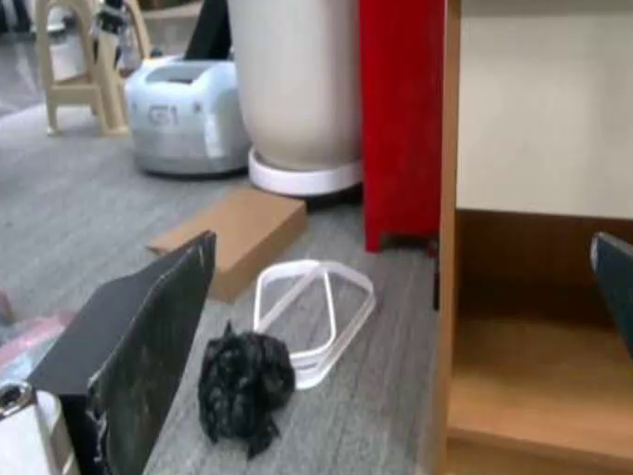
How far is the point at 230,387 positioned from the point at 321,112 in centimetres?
55.8

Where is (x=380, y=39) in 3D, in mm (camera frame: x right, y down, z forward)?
(120, -275, 835)

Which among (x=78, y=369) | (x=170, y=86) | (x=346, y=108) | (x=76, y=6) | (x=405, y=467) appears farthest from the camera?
(x=76, y=6)

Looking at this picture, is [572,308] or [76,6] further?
[76,6]

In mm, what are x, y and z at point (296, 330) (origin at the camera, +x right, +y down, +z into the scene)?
(-31, 120, 794)

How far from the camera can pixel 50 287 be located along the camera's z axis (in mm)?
1004

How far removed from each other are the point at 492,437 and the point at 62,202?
130.6cm

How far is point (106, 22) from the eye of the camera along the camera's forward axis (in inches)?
54.95

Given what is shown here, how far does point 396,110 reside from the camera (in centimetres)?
86.7

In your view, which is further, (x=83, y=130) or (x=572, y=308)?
(x=83, y=130)

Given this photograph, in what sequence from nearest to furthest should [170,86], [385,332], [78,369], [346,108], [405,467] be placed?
[78,369] < [405,467] < [385,332] < [346,108] < [170,86]

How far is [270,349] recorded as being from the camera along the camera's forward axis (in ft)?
2.100

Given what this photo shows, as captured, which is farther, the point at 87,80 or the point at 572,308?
the point at 87,80

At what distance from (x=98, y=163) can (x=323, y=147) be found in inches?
37.19

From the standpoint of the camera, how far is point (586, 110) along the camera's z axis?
0.352 meters

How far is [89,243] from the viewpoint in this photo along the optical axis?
1153 millimetres

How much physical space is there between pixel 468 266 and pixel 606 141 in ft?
1.345

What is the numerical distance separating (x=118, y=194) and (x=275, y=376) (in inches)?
37.17

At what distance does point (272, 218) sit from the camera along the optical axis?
1.019 meters

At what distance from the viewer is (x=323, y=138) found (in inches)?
41.29

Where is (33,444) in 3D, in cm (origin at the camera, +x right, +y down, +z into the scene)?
(-4.0, 2.2, 6.9)

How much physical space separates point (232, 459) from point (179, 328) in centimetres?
53.5

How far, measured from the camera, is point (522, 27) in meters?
0.351
